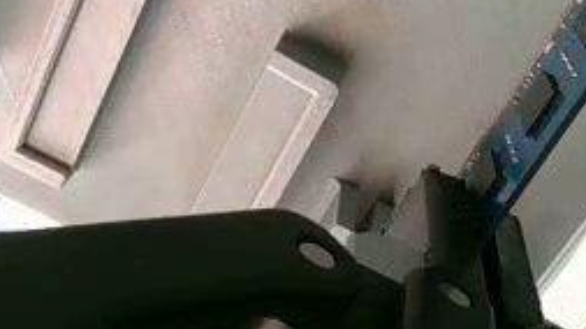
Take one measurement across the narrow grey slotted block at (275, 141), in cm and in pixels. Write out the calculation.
Actual span: about 1.8 cm
Endpoints: (237, 120), (302, 157)
Span in pixels = sqrt((302 - 237)^2 + (157 - 120)^2) = 75 px
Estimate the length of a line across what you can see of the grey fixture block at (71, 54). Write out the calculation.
Actual span: about 1.7 cm
Endpoints: (42, 43), (115, 73)
Span in pixels = sqrt((115 - 42)^2 + (73 - 43)^2) = 79 px
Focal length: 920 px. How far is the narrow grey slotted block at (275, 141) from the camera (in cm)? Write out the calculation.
Distance from the camera = focal length * actual span / span in pixels = 920 * 1.8 / 75 = 22.1 cm
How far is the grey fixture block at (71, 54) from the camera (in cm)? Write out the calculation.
Distance from the camera = focal length * actual span / span in pixels = 920 * 1.7 / 79 = 19.8 cm
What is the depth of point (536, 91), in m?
0.154
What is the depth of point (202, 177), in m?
0.237
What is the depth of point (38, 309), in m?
0.087
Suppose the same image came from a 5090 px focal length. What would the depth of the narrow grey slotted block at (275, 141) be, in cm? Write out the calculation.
Distance from the camera = focal length * actual span / span in pixels = 5090 * 1.8 / 75 = 122.2 cm
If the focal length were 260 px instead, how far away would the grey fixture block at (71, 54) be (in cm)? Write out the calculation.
Distance from the camera = focal length * actual span / span in pixels = 260 * 1.7 / 79 = 5.6 cm
